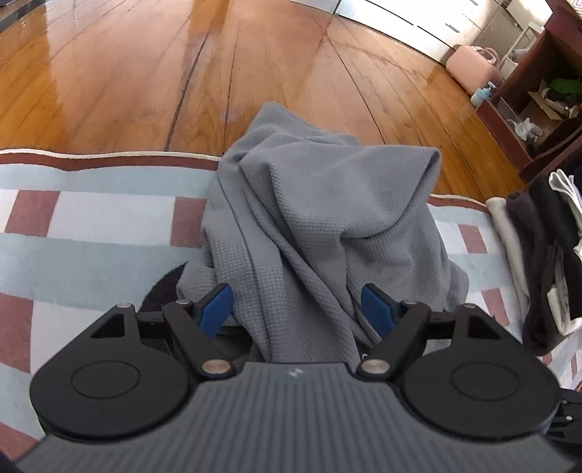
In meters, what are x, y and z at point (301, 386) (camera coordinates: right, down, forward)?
(0.002, 0.035, 0.055)

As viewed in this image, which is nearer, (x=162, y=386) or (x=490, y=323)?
(x=162, y=386)

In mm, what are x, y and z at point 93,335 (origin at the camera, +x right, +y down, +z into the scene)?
(-68, 35, 69)

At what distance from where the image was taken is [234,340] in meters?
0.175

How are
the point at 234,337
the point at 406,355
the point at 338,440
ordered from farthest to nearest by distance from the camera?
the point at 234,337 → the point at 406,355 → the point at 338,440

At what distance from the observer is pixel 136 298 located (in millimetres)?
174

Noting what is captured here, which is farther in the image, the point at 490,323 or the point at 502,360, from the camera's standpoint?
the point at 490,323

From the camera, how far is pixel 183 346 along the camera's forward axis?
0.070 metres

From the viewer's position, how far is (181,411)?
46 millimetres

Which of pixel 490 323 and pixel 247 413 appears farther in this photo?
pixel 490 323

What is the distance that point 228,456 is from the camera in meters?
0.035

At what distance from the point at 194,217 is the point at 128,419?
19.8 cm

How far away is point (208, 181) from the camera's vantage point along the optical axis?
245 mm

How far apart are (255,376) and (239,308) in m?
0.102

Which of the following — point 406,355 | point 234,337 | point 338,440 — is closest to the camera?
point 338,440

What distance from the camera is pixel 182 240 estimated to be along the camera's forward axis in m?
0.209

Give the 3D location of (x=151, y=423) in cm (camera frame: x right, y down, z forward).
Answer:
(-2.9, 3.9, 3.9)

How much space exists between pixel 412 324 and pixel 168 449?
0.266ft

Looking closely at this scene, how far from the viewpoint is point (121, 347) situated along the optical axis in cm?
6.2

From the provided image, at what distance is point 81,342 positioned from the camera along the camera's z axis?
0.059 metres

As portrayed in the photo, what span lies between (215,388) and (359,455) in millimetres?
35

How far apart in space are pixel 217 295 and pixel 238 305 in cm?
3.0

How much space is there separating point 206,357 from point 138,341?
0.081ft
